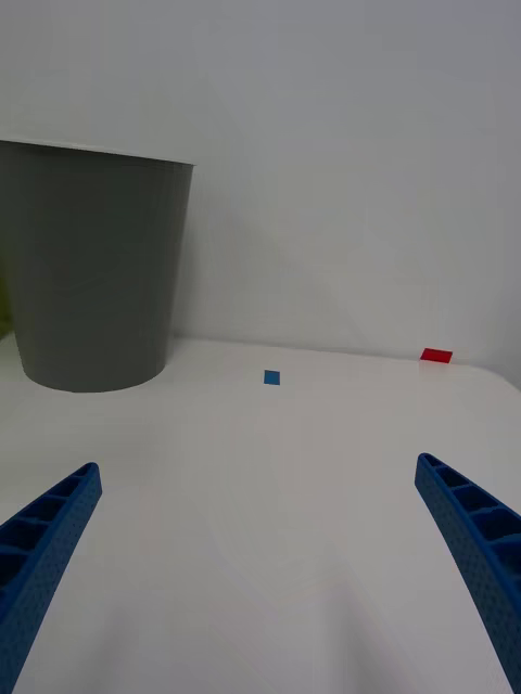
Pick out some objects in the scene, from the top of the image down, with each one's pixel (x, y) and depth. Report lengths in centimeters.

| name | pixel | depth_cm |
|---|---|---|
| gray trash bin | [90, 247] | 36.9 |
| red rectangle | [432, 355] | 62.8 |
| blue square | [271, 377] | 51.7 |

